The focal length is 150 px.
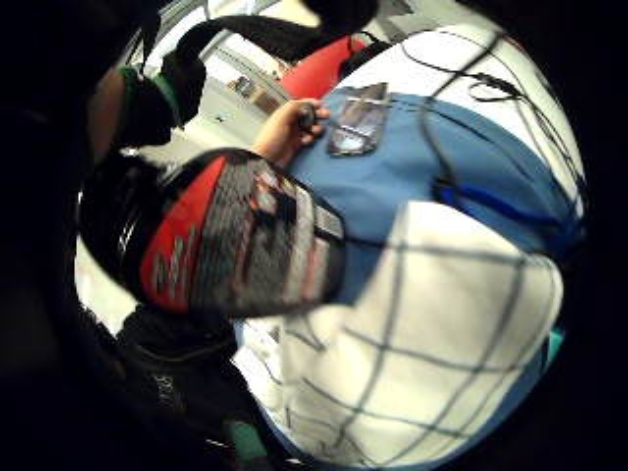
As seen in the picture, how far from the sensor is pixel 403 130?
10.1cm

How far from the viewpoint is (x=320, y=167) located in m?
0.150

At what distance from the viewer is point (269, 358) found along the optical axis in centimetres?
11.9

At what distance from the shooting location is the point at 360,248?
0.103m

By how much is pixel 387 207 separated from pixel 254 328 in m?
0.180

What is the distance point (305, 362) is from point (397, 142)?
19.1 cm

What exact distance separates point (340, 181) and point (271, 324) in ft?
0.496

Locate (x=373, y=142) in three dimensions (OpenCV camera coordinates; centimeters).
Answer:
(4.8, -7.3, 11.7)

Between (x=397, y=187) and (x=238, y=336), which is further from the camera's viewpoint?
(x=238, y=336)

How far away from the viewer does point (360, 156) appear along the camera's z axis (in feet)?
0.399

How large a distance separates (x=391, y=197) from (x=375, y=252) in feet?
0.129

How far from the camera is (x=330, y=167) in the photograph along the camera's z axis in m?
0.141

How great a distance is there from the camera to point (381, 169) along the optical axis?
106 mm

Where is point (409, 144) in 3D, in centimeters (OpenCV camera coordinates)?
(6.8, -6.2, 9.5)

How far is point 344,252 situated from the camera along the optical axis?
10.4 centimetres

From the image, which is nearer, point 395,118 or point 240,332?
point 395,118

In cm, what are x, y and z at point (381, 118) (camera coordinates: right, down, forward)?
(5.8, -10.0, 11.6)

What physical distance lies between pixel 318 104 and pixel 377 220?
0.180m

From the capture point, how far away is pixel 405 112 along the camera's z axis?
10.2 centimetres

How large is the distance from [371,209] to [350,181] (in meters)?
0.032

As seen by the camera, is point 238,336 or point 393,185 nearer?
point 393,185
